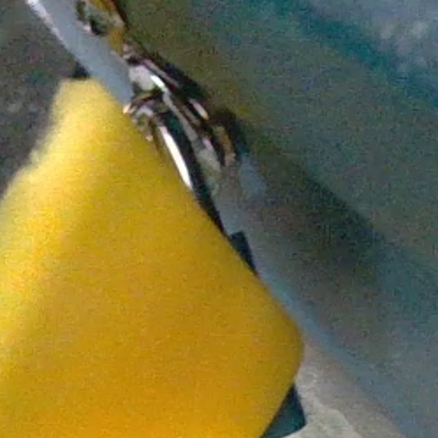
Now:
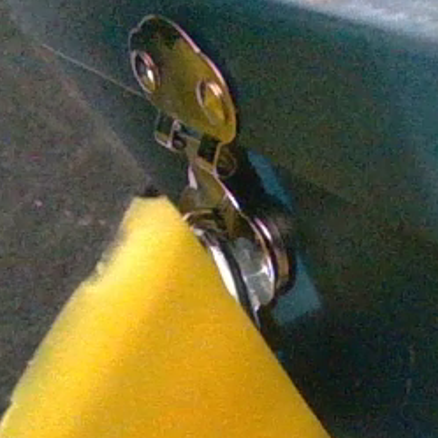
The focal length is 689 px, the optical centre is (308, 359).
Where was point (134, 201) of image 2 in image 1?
moved
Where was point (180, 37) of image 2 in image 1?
out of view
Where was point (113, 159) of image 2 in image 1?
moved
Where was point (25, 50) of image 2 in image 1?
moved
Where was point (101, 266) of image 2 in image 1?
moved
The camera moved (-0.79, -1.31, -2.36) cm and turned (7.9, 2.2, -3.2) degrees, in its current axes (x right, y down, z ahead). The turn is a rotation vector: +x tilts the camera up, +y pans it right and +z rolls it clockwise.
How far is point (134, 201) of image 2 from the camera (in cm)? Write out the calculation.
In image 1: it moved, so can't triangulate
Estimated depth ≈ 5.3 cm
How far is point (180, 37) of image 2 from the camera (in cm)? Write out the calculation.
In image 1: out of view, so can't triangulate
Estimated depth ≈ 8.0 cm
